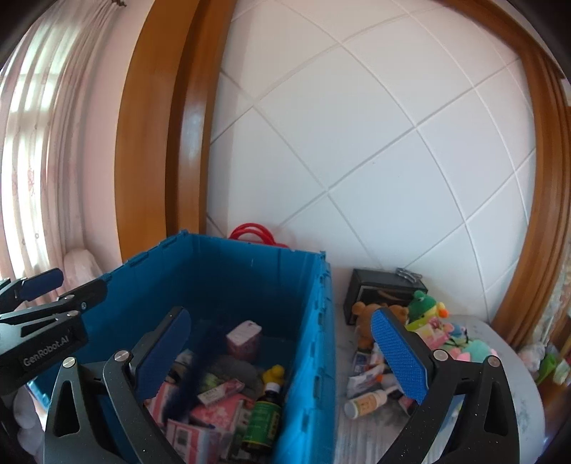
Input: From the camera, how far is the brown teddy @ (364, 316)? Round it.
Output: 23 in, roughly.
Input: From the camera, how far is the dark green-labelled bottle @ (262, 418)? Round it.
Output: 11 in, roughly.
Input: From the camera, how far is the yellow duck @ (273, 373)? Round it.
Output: 17 in, roughly.
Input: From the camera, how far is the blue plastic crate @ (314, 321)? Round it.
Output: 12 in, roughly.
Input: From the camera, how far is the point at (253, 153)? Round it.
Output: 28 in, roughly.
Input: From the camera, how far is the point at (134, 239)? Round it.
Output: 28 in, roughly.
